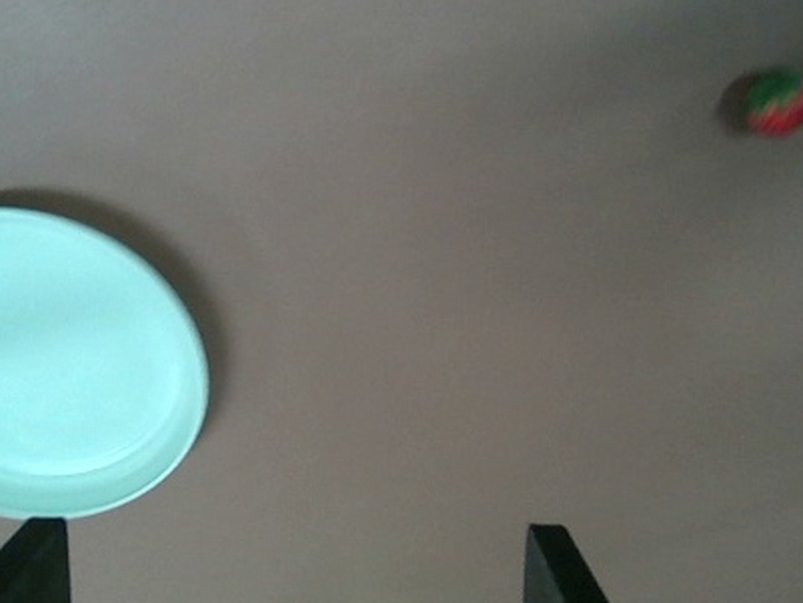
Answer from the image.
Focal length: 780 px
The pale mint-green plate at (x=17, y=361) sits 12.7 in from the gripper's fingertips.
